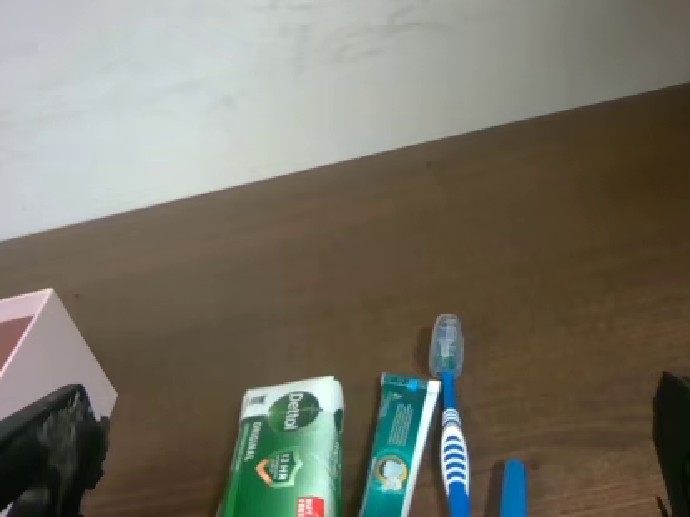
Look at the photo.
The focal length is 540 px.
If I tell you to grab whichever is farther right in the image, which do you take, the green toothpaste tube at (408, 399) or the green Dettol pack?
the green toothpaste tube
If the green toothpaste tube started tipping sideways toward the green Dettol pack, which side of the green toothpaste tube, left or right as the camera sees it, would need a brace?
left
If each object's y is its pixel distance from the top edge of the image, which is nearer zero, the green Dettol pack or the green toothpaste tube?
the green toothpaste tube
